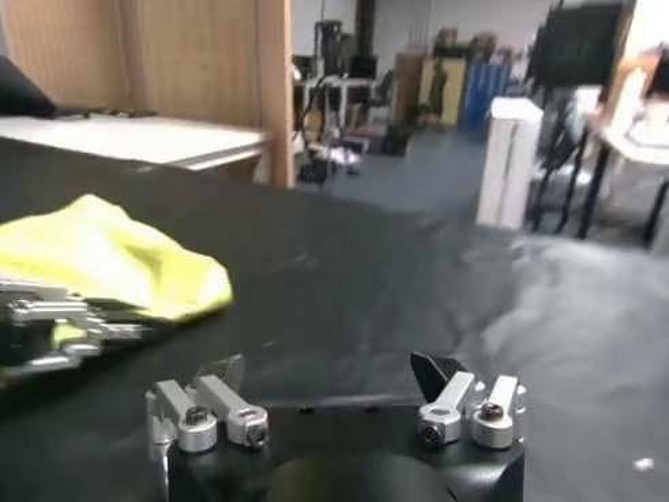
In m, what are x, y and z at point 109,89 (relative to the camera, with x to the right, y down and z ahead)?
(-0.907, -0.651, 1.761)

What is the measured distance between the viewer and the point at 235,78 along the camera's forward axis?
1.65m

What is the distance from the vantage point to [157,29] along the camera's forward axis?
160.2cm

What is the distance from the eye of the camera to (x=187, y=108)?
175.2cm

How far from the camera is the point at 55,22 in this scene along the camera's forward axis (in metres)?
1.62

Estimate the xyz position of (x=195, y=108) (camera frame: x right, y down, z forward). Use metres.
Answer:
(-0.548, -0.560, 1.743)

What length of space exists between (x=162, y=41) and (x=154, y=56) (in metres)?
0.07

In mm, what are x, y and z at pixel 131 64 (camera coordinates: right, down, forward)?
(-789, -722, 1702)

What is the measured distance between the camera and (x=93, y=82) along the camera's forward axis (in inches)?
68.39

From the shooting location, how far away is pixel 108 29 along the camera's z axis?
1.64 meters

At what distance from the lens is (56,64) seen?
5.558 feet

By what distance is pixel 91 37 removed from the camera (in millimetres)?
1660

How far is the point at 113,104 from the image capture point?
5.909 feet
